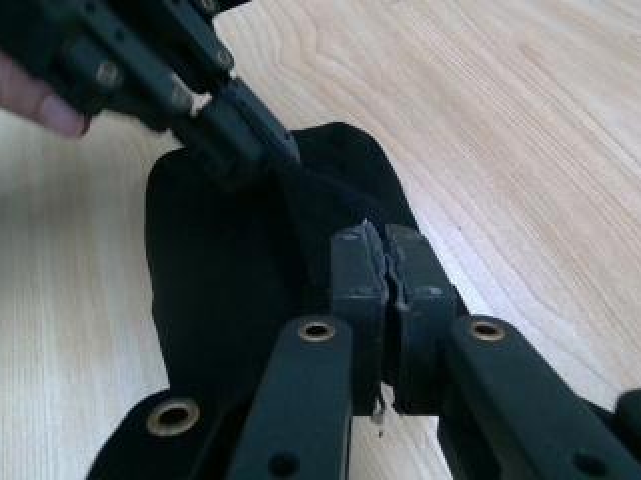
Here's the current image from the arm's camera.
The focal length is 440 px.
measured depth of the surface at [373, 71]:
26.8cm
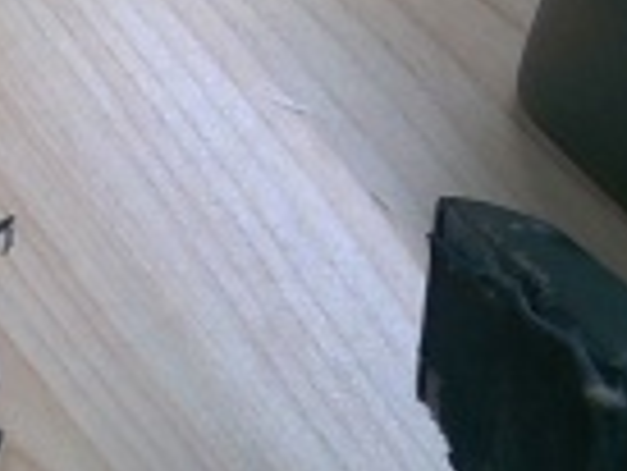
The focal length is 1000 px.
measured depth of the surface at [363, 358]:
17.7cm
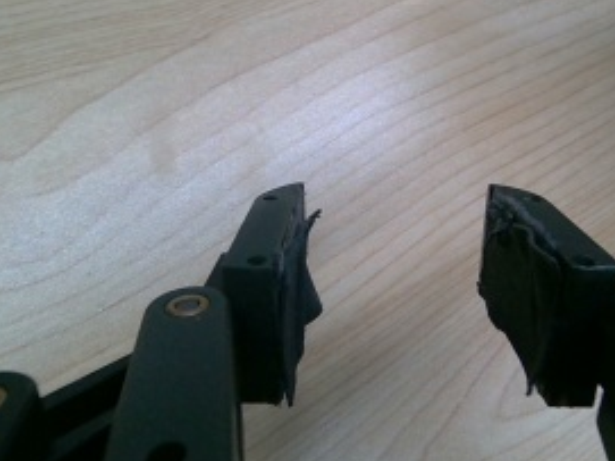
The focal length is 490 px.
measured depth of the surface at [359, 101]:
14.4cm
